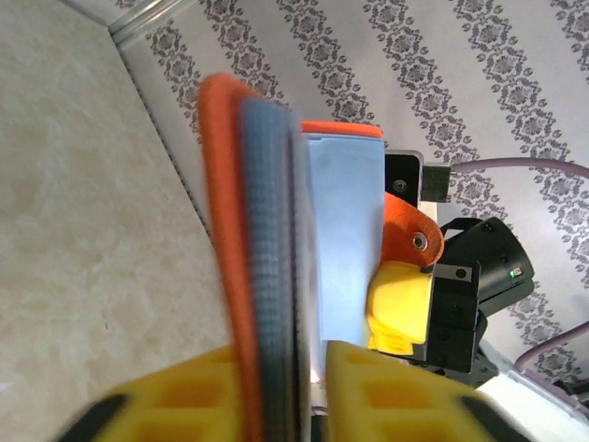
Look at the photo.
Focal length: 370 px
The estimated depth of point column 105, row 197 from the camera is 0.465m.
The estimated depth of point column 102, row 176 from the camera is 0.479m.
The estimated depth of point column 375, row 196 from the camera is 0.164m.
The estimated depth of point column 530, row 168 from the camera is 0.657m.
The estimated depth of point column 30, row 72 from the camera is 0.440m.
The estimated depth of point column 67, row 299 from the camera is 0.346m.
